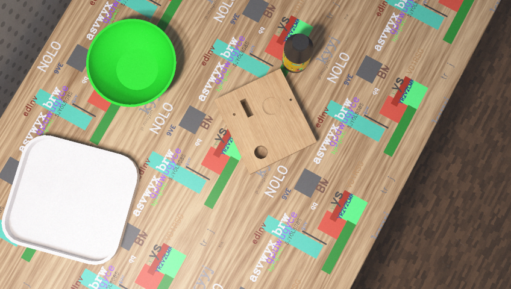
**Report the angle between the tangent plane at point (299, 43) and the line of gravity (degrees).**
around 90°

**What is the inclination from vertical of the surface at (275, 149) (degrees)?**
around 90°

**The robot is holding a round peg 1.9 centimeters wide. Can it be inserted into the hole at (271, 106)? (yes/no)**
yes

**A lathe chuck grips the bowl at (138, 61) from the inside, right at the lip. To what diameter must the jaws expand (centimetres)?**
around 16.3 centimeters

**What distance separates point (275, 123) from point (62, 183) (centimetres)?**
around 43.5 centimeters

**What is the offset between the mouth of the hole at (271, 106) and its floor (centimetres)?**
around 0.4 centimeters

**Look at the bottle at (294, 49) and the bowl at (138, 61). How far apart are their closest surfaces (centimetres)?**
around 20.5 centimeters

